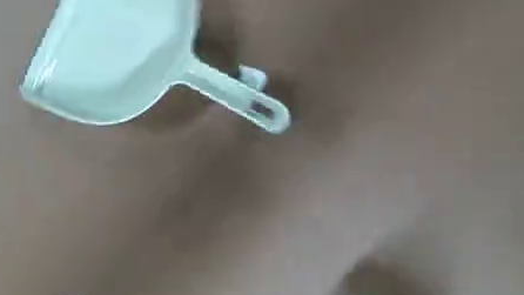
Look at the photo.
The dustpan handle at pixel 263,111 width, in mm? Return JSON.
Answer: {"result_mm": 31}
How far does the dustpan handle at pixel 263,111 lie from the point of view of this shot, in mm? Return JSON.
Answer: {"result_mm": 477}
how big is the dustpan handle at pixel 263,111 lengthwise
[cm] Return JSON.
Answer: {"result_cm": 12.1}
